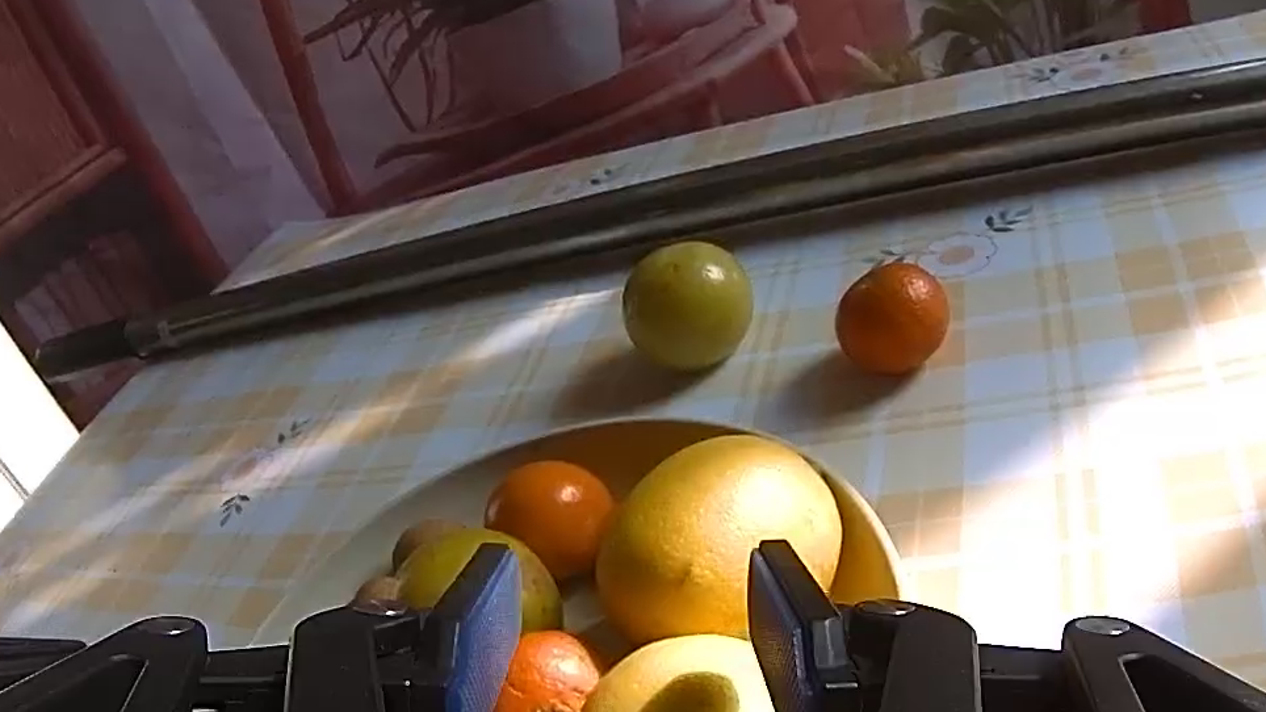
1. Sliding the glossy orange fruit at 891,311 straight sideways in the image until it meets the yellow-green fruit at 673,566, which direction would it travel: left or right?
left
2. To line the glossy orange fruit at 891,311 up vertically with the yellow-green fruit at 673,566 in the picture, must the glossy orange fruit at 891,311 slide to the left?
yes
